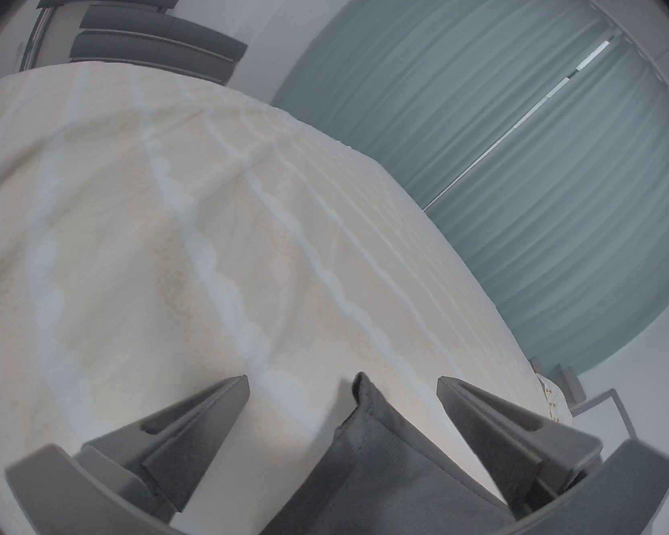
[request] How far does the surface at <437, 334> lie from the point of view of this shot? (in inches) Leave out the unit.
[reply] 8.5
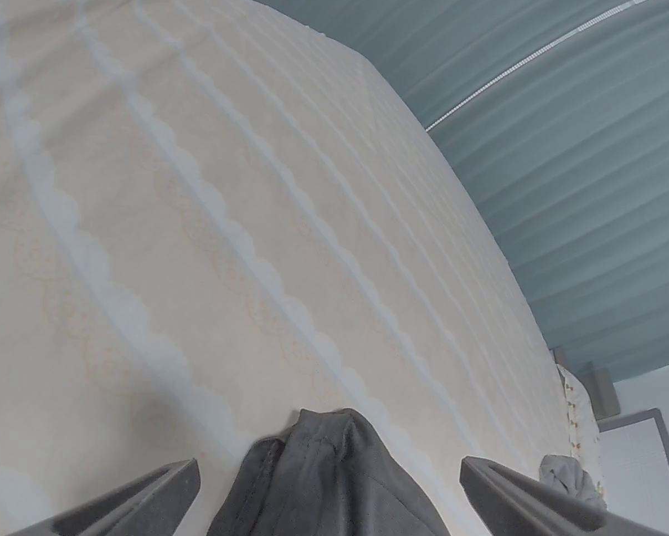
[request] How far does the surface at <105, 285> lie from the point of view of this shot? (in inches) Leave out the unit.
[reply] 3.9
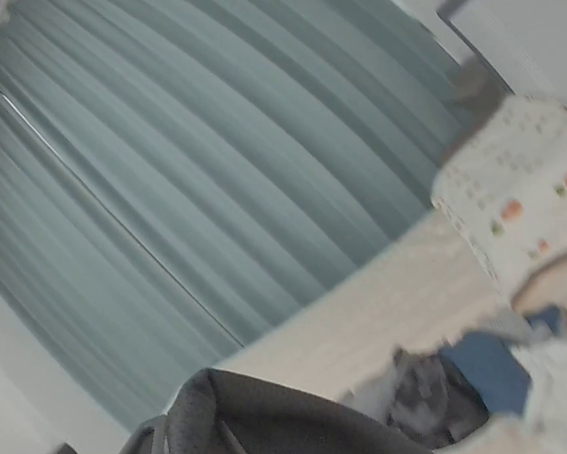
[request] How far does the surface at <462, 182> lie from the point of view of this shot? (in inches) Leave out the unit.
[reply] 36.4
